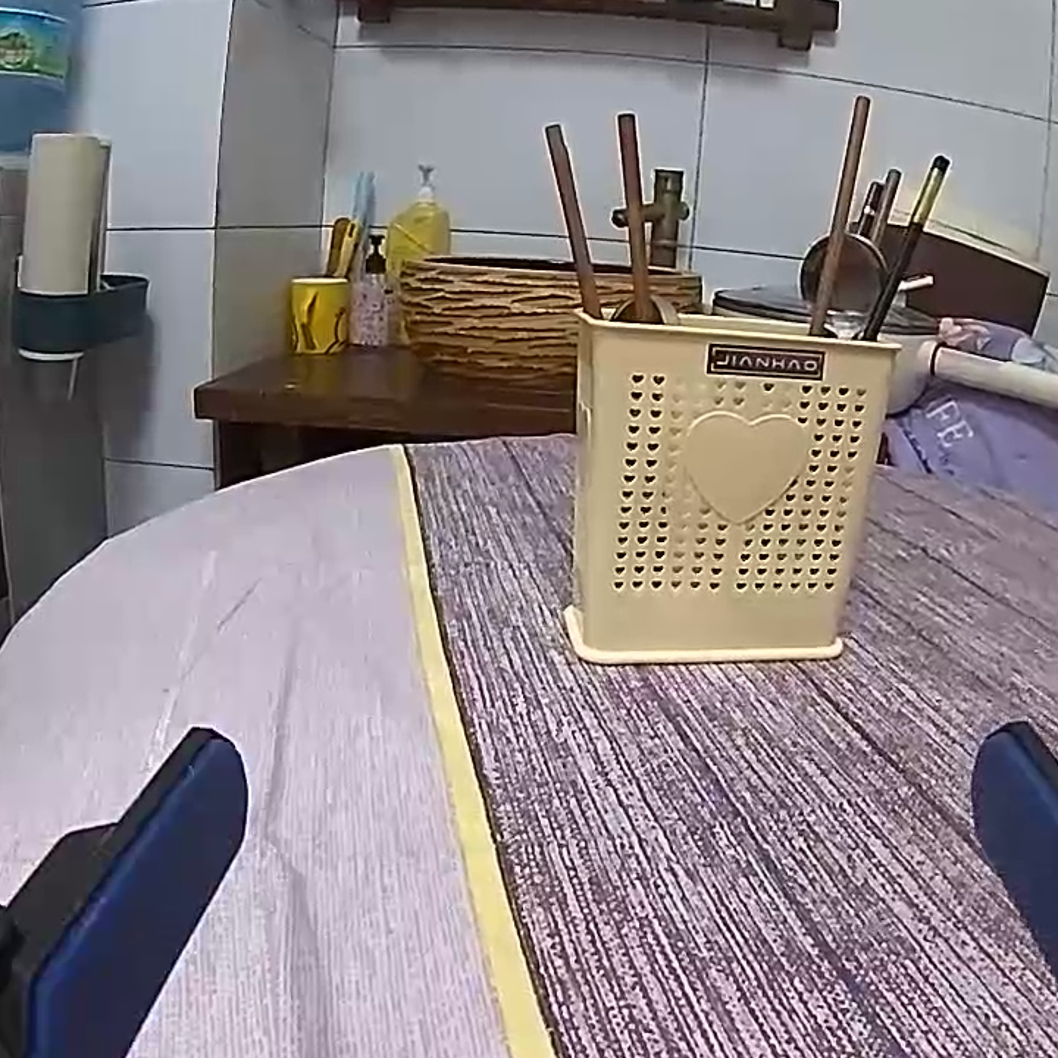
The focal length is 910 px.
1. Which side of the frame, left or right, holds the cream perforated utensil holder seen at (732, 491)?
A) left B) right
B
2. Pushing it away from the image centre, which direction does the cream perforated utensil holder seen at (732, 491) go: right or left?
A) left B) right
B
